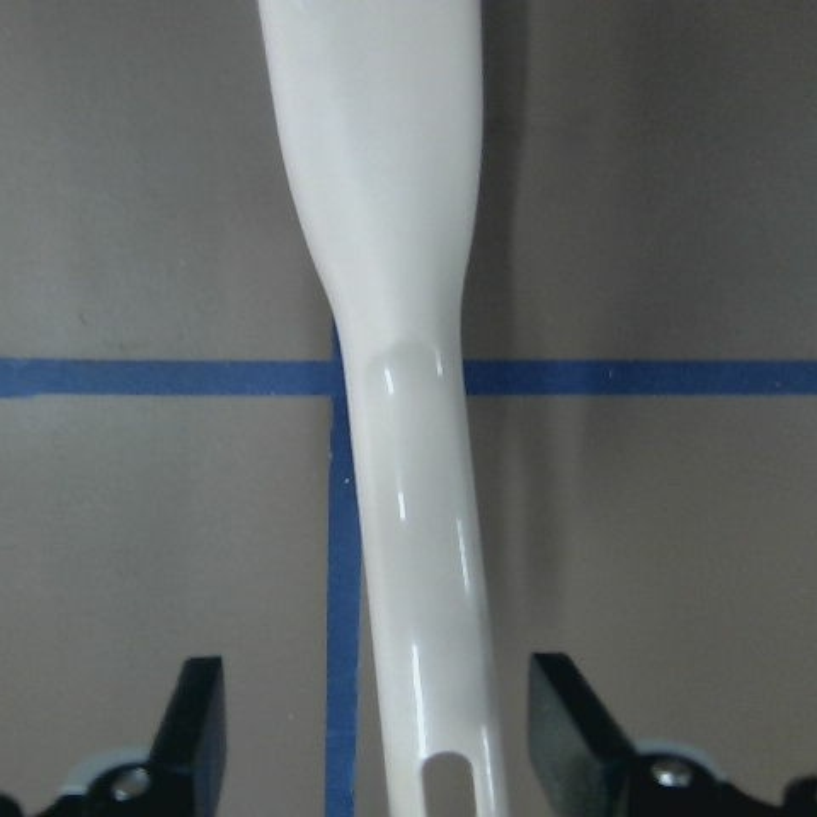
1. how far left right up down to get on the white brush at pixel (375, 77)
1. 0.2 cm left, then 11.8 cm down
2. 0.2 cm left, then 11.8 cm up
2. 0.2 cm left, then 11.8 cm up
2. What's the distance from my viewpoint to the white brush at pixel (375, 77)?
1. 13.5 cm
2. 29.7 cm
1. 13.5 cm
